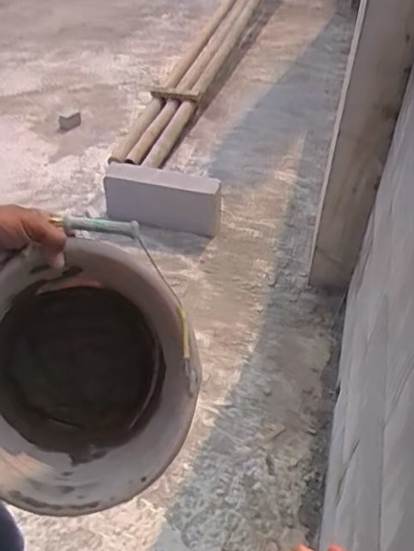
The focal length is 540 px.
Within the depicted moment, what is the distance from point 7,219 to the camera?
0.543 meters

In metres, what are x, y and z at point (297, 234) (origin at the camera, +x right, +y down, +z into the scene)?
(0.330, -0.149, 1.977)

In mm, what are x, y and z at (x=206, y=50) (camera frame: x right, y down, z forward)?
(-3, -1122, 2737)

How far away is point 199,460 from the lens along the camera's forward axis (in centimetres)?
138.7

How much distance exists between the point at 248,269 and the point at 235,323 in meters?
0.228

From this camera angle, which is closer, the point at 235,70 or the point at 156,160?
the point at 156,160

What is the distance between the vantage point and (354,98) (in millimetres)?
1391

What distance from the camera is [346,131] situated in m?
1.446

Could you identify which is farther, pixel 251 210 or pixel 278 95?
pixel 278 95

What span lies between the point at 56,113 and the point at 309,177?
3.750 ft

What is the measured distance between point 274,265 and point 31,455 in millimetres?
1323

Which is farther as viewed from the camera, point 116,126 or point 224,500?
point 116,126

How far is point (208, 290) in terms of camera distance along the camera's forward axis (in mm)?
1791

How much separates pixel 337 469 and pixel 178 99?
1698 millimetres

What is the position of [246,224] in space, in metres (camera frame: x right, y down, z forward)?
(0.150, -0.190, 2.027)

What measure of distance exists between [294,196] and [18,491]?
1.748 metres

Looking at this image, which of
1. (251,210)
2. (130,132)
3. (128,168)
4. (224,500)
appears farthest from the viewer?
(130,132)

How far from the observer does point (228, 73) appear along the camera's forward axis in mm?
2607

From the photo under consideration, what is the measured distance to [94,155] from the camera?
2224 mm

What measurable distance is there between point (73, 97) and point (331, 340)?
65.47 inches

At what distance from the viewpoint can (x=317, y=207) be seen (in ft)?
6.663

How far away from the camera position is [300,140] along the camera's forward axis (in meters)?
2.367

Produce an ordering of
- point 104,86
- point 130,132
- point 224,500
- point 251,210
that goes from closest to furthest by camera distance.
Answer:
point 224,500, point 251,210, point 130,132, point 104,86
